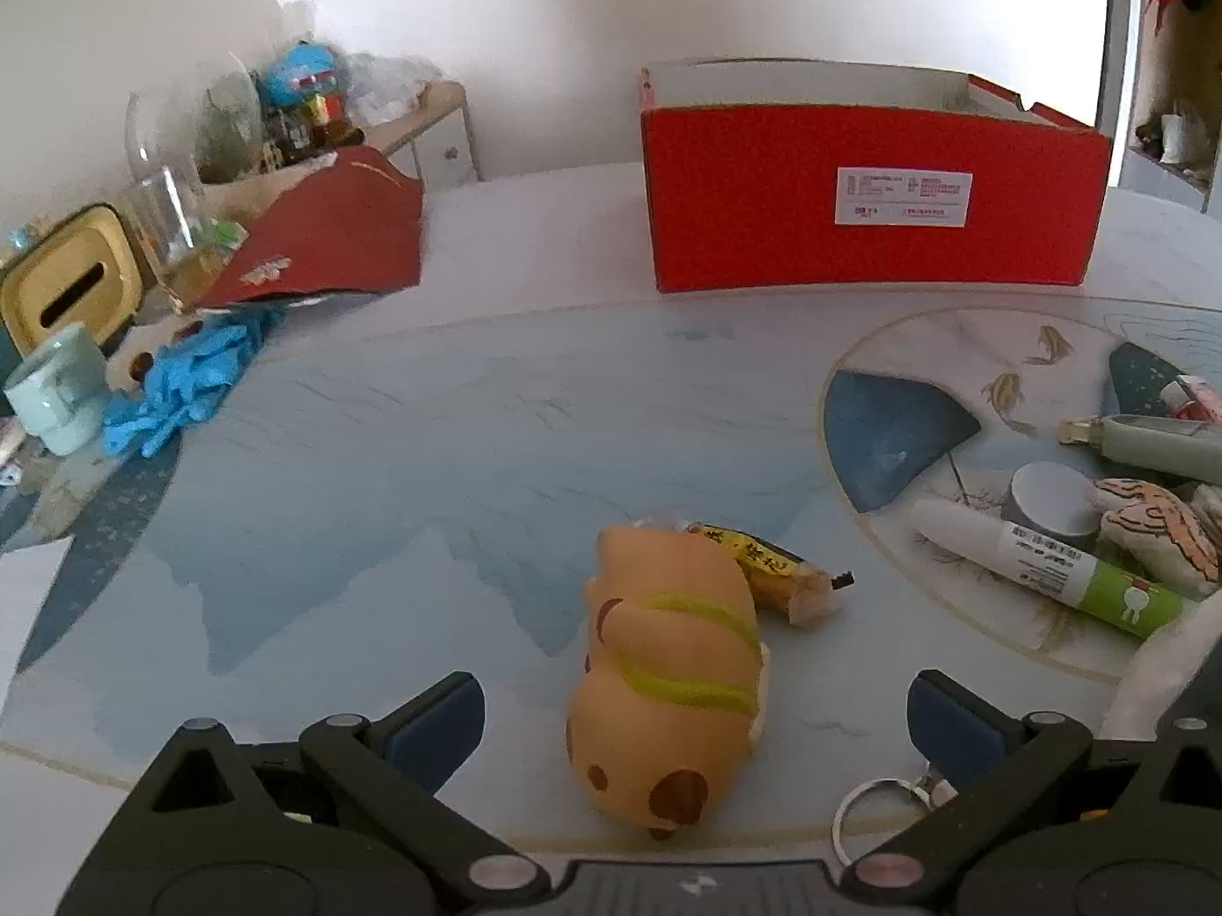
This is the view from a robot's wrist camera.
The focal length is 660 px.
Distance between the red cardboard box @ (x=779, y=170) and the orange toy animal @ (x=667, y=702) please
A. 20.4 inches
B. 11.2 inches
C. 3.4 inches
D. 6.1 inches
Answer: B
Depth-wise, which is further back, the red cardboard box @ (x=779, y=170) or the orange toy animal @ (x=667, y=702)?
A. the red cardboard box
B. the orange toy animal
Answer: A
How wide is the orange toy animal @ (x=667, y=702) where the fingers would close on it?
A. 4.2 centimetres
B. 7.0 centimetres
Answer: A
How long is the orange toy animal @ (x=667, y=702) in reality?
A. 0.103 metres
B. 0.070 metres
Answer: B
